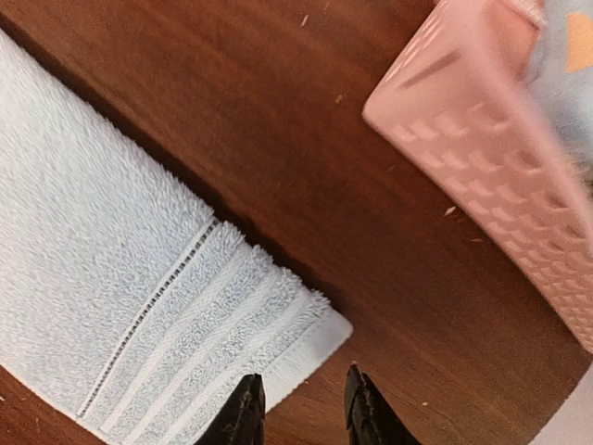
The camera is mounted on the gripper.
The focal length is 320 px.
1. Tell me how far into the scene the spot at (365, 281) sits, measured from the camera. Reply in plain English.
The camera is 13.5 cm from the spot at (365, 281).
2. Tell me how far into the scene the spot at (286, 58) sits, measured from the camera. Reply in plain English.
The camera is 11.6 cm from the spot at (286, 58).
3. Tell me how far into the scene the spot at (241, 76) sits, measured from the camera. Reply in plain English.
The camera is 11.5 cm from the spot at (241, 76).
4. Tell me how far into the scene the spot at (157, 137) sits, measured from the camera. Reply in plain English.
The camera is 11.4 cm from the spot at (157, 137).
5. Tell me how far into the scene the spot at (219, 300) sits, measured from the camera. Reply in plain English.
The camera is 12.4 cm from the spot at (219, 300).
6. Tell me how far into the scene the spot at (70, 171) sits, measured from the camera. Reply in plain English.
The camera is 10.7 cm from the spot at (70, 171).
